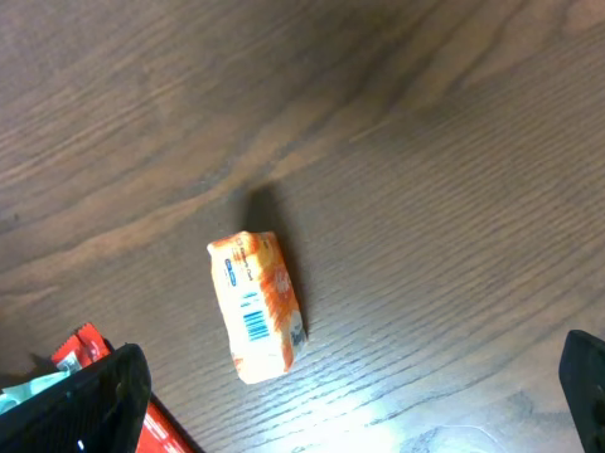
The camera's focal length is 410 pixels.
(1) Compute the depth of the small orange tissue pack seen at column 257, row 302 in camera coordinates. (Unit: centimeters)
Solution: approximately 20.5 cm
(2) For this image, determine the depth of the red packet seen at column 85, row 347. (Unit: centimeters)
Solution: approximately 26.7 cm
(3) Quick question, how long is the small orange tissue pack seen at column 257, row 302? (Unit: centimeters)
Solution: approximately 7.4 cm
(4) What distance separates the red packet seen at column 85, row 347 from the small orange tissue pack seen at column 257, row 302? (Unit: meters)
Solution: approximately 0.148 m
